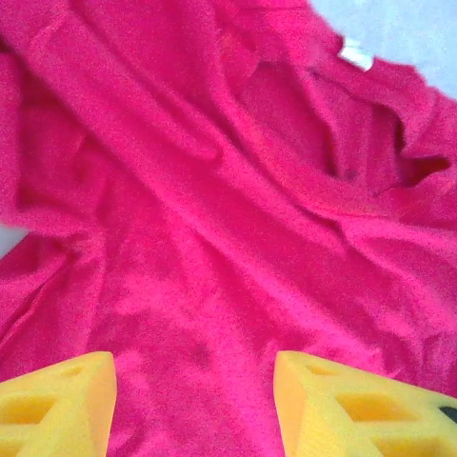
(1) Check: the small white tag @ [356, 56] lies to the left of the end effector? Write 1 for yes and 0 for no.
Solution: 0
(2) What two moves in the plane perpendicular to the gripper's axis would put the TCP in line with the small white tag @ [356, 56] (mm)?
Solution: Go 109 mm to the right and 68 mm up.
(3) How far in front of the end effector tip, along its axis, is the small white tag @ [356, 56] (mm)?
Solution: Something like 202 mm.
